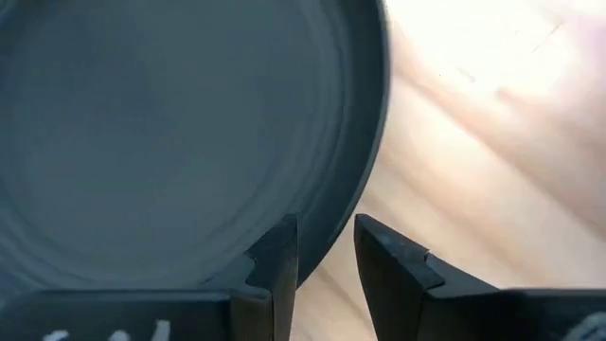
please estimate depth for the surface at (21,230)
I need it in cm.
16.4 centimeters.
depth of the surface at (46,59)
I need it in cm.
18.2 centimeters.
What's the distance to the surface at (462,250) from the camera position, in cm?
13.8 centimeters.
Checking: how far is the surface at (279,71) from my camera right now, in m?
0.155 meters.
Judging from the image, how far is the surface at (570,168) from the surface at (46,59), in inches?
11.2 inches.
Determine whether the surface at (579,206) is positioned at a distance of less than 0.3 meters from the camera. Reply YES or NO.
YES.
